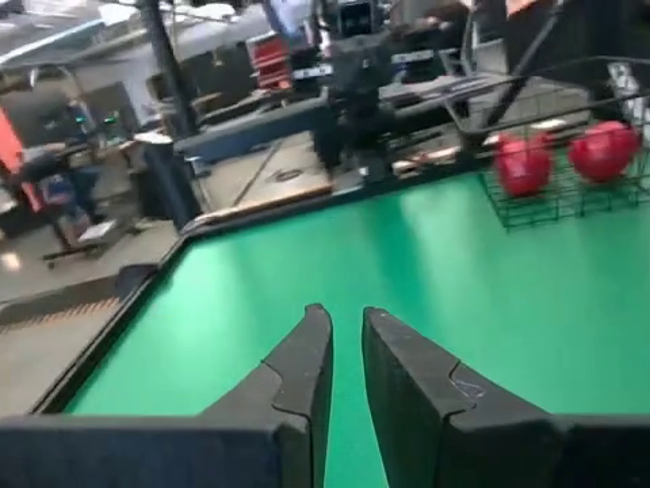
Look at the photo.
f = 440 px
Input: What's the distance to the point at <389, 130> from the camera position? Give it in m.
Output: 0.728 m.
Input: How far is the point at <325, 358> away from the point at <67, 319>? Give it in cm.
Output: 393.9 cm.
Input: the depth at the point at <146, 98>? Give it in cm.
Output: 506.2 cm.
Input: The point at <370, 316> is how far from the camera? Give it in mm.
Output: 99 mm.
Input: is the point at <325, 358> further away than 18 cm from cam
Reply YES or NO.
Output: NO.
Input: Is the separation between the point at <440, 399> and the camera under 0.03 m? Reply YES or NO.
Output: NO.
